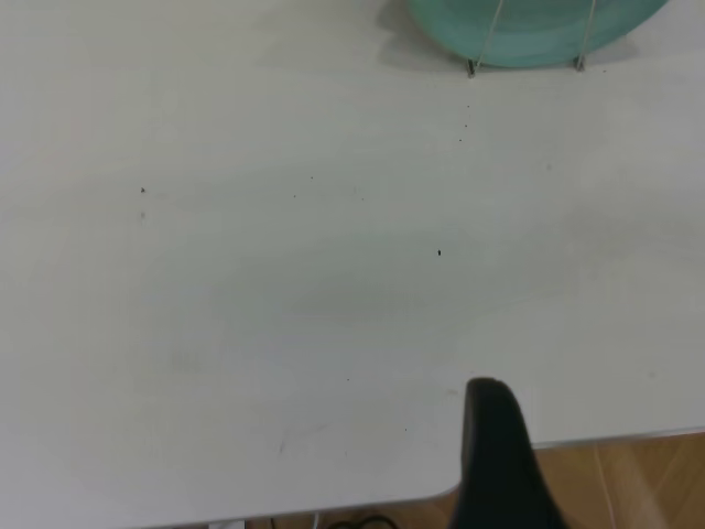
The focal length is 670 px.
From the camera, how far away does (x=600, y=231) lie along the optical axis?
47.0 cm

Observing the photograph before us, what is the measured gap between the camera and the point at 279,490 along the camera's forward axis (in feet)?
1.329

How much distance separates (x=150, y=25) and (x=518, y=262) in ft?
1.135

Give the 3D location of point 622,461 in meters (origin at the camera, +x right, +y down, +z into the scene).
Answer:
(0.159, 0.114, 0.412)

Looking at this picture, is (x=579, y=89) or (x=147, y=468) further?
(x=579, y=89)

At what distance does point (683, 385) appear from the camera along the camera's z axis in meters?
0.428

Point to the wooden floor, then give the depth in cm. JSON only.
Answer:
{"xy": [628, 485], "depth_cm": 42.1}

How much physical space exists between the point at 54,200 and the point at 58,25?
16.1cm

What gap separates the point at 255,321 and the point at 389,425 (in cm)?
11.2

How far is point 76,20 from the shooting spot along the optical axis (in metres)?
0.549

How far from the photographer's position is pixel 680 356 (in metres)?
0.435

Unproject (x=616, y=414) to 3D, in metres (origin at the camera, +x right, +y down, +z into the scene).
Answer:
(0.158, 0.088, 0.420)

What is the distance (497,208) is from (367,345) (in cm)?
13.7

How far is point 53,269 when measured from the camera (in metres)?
0.463

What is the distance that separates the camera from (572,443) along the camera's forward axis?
16.26 inches

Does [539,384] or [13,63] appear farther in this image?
[13,63]

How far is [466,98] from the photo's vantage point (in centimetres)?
51.6
